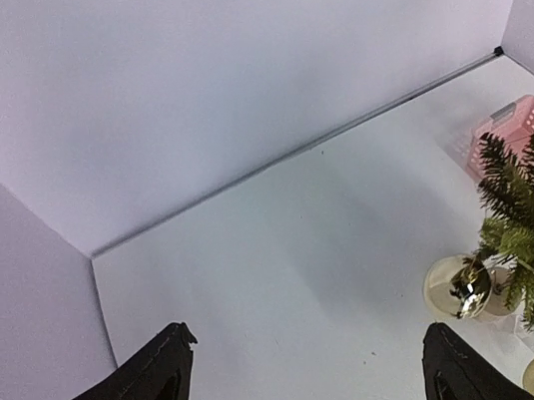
From the tips of the fingers, how far forward along the approach axis is the gold bauble at column 457, row 283?
11.2 cm.
Looking at the image, is the gold bauble at column 457, row 283 situated on the gripper's left or right?
Right.
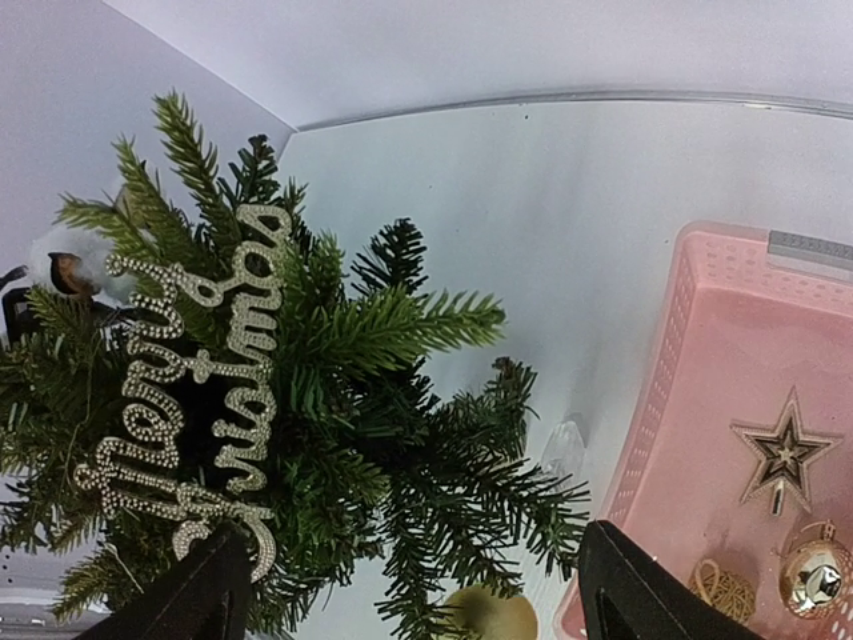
From the tips of the fingers, how far forward along the approach axis is the pink basket at column 751, row 330?
19.5 cm.
Looking at the image, is the pink basket at column 751, row 330 situated on the gripper's left or right?
Right.
